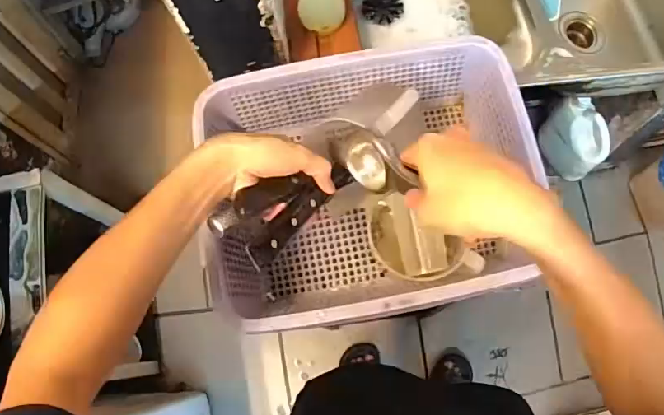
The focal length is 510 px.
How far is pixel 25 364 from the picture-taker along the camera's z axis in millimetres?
293

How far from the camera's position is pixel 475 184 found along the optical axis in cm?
32.7

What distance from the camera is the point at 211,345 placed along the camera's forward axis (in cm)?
149.2

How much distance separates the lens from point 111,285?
0.340 m

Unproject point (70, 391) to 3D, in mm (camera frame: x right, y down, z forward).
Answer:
(-177, 125, 294)

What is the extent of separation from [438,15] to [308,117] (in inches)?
14.78

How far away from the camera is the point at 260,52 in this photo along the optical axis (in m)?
0.668

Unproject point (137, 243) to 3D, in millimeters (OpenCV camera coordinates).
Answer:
(-149, 28, 368)

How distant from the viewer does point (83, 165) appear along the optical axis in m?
2.002

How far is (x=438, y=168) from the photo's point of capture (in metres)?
0.342

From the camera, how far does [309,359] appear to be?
155.5 cm

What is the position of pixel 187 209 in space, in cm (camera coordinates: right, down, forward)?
(-12.1, 0.2, 41.1)

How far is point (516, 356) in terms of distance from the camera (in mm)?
1453
